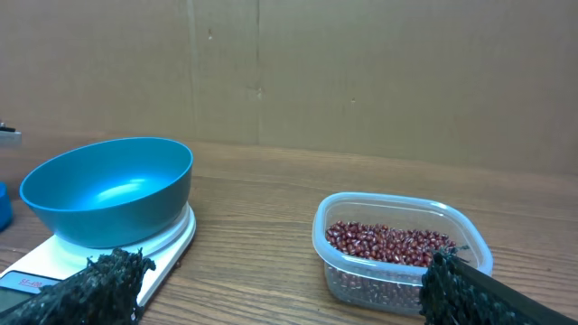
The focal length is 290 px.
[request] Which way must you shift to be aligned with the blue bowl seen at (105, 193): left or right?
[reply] The answer is left.
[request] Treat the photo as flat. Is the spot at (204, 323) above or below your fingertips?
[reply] In the photo, the spot at (204, 323) is below the fingertips.
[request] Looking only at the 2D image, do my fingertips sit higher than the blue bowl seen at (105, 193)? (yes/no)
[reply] No.
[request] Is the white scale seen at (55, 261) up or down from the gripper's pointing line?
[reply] Move down.
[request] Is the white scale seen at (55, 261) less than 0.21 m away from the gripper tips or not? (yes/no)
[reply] no
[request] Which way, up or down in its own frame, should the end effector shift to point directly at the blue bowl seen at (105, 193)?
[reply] You'd move down.
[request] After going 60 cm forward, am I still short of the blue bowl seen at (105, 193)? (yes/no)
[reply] no
